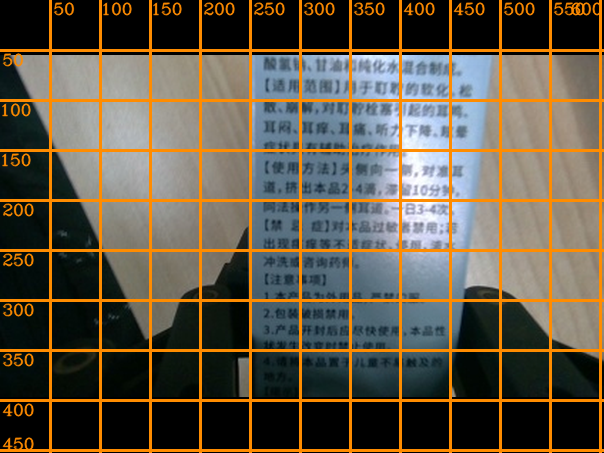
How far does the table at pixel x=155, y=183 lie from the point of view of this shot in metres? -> 0.151m
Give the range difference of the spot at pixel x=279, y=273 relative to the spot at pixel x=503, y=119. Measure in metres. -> -0.078m
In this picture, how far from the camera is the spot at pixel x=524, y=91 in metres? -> 0.140m
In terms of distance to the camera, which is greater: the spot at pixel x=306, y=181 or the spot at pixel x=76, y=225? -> the spot at pixel x=76, y=225
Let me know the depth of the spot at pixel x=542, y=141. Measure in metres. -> 0.143m
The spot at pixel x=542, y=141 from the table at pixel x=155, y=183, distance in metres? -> 0.184m
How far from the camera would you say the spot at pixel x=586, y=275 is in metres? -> 0.150m
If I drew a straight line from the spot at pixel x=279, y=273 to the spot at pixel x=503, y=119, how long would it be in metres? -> 0.139m
